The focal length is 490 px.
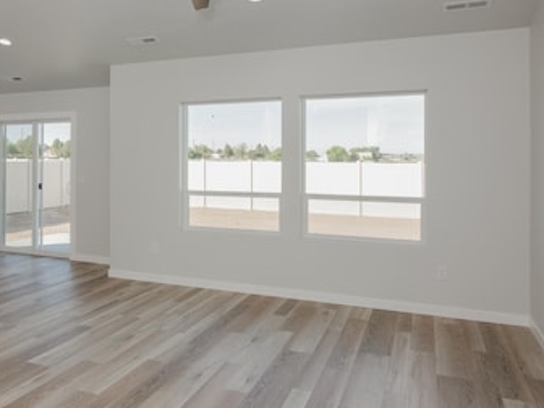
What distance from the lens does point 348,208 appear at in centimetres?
539

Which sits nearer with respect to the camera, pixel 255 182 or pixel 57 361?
pixel 57 361

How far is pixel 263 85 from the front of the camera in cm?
544

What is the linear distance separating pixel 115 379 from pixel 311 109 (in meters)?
3.46

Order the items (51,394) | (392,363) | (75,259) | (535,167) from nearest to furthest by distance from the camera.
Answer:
(51,394) → (392,363) → (535,167) → (75,259)

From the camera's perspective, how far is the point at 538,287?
456 cm

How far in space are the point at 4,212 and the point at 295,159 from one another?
509cm

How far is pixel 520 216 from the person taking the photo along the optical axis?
4892mm

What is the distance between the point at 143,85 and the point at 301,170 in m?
2.24

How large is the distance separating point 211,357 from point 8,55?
4551 mm

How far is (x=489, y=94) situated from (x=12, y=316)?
16.1 ft

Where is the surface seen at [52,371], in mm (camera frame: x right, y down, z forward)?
(-1539, 1171, 3312)

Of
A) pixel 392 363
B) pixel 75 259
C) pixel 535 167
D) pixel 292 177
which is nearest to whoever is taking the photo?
pixel 392 363

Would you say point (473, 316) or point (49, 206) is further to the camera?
point (49, 206)

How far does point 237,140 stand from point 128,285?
7.11 feet

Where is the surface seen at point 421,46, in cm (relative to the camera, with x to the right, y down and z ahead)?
(142, -155, 497)

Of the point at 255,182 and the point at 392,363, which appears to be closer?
the point at 392,363

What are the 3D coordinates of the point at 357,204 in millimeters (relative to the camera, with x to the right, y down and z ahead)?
(845, -11, 5367)

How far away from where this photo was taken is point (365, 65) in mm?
5137

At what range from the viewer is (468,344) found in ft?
14.5

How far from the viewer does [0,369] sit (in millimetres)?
3264

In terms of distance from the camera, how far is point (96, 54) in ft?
18.1

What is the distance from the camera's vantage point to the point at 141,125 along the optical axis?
5886mm
